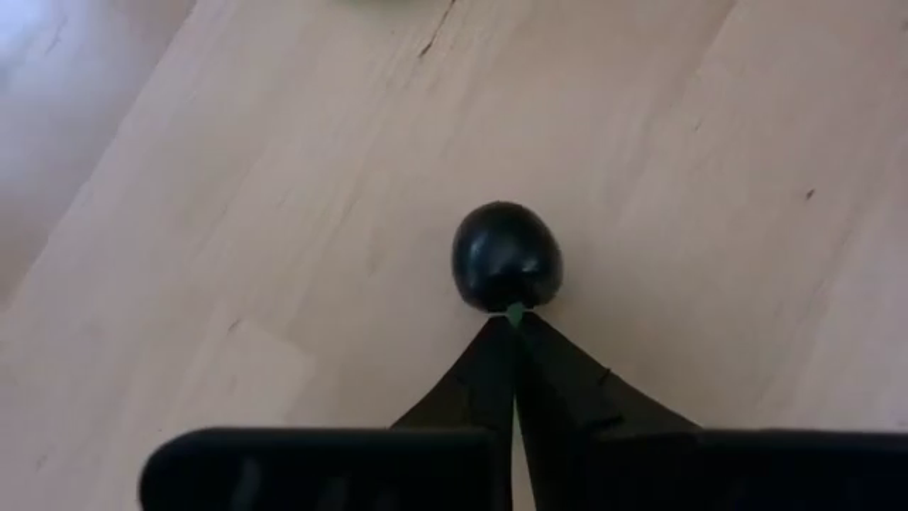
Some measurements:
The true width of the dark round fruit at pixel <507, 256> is 2.3 cm.
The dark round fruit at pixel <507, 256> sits 9.3 cm from the camera.
